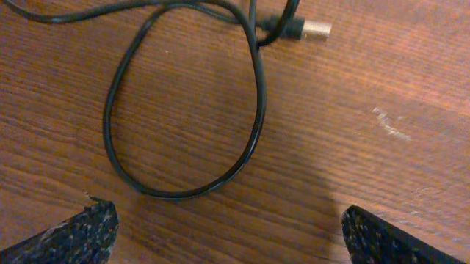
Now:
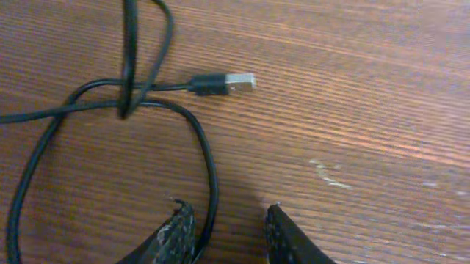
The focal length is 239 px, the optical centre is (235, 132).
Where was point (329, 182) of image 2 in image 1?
[390, 131]
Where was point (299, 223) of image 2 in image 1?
[354, 163]
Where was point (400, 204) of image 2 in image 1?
[460, 161]
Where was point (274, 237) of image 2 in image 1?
on the gripper
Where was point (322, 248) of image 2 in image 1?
[373, 186]
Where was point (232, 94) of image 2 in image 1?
[303, 38]
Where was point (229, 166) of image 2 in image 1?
[294, 103]
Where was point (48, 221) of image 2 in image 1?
[135, 130]
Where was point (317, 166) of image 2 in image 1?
[380, 114]
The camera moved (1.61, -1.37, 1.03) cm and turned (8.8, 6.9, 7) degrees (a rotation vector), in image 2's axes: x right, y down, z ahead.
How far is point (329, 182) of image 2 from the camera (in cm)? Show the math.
In image 1: (390, 131)
Lens distortion: small
With the camera's turn undone = (390, 131) rotated by (-8.8, -6.9, -7) degrees = (354, 151)
Shift in y = 151 - 182 = -31 px
Pixels from centre = 151 - 132 = 19 px
Depth = (focal length * move down - pixels from centre * move ahead) / shift = (239 * (-1.37) - 19 * 1.03) / (-31) = (-327.43 - 19.57) / (-31) = -347 / (-31) = 11.2 cm
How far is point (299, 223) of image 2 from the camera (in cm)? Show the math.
In image 1: (354, 163)
Lens distortion: small
With the camera's turn undone = (354, 163) rotated by (-8.8, -6.9, -7) degrees = (328, 186)
Shift in y = 186 - 223 = -37 px
Pixels from centre = 186 - 132 = 54 px
Depth = (focal length * move down - pixels from centre * move ahead) / shift = (239 * (-1.37) - 54 * 1.03) / (-37) = (-327.43 - 55.62) / (-37) = -383.05 / (-37) = 10.4 cm
